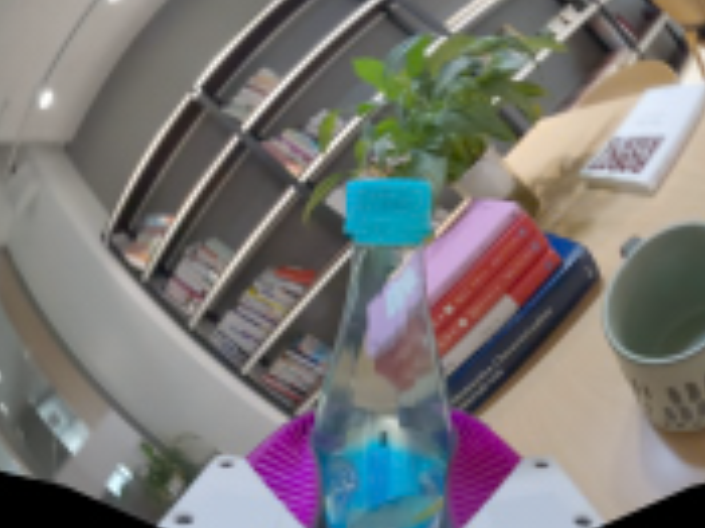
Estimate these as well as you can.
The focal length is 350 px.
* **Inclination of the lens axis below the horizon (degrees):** 6°
